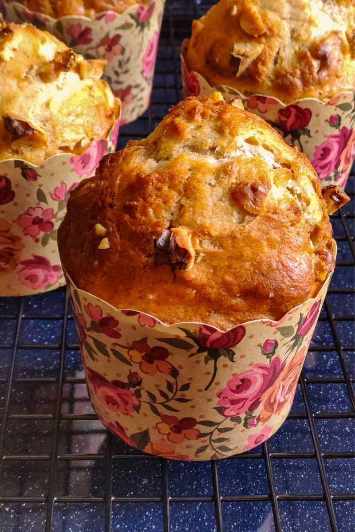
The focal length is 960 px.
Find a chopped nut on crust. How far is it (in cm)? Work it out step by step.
Position in the image: (175, 249)
Endpoints: (165, 229), (185, 269)
Size in the image = √((185 − 165)² + (269 − 229)²) = 45 px
Real size ≈ 1.2 cm
Distance from the camera = focal length × real size / size in the image = 960 × 1.2 / 45 = 25.6 cm
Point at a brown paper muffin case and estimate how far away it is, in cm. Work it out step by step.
Position in the image: (192, 377)
Endpoints: (85, 373), (296, 381)
Size in the image = √((296 − 85)² + (381 − 373)²) = 211 px
Real size ≈ 5.9 cm
Distance from the camera = focal length × real size / size in the image = 960 × 5.9 / 211 = 26.8 cm
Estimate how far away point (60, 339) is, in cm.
33.3
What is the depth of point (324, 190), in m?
0.278
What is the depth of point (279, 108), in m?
0.334
